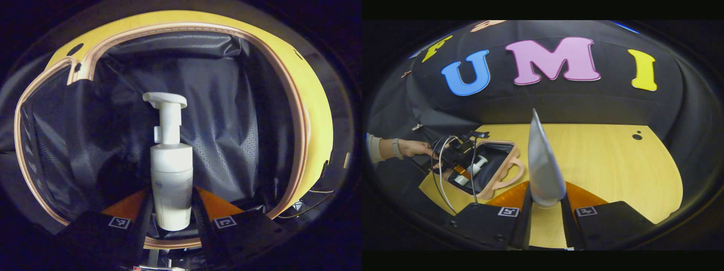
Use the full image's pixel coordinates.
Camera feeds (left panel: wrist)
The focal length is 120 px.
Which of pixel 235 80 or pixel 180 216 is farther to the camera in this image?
pixel 235 80

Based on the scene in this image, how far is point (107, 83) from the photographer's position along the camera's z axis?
110mm

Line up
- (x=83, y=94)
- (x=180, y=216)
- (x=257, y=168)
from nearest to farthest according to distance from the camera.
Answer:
(x=83, y=94) → (x=180, y=216) → (x=257, y=168)

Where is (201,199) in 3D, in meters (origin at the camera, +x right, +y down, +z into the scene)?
(0.020, 0.071, 0.102)

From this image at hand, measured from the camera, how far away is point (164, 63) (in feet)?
0.415

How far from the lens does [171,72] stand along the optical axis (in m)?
0.130

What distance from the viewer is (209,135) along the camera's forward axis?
14.6cm

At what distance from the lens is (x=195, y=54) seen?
12.6 cm

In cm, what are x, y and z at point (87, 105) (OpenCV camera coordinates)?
(-8.8, -3.4, 8.7)

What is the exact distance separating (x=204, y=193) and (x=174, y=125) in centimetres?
8.7

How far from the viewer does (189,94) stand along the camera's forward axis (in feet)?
0.450

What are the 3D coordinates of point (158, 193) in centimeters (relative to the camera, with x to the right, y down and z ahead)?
(-2.1, 6.4, 10.4)

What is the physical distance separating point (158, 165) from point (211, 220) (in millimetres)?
69

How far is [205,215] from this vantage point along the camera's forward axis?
2.97 inches

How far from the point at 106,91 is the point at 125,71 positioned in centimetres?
3.9

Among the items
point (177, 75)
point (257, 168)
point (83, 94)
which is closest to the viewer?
point (83, 94)

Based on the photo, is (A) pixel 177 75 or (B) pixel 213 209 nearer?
(B) pixel 213 209

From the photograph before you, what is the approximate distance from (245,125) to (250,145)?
0.117ft

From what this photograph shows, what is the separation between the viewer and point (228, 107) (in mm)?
150

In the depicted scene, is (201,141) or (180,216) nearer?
(180,216)

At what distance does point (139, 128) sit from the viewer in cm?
12.8

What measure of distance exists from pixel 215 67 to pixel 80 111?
174mm

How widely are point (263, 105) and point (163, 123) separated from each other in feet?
0.486
